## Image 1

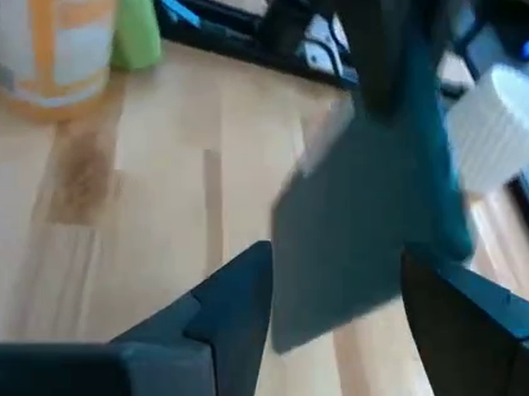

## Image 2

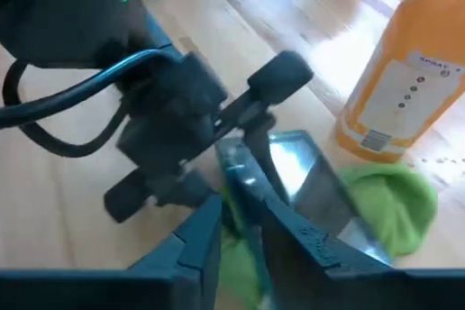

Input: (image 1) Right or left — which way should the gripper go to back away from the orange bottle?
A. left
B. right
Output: B
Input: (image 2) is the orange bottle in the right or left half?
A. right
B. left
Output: A
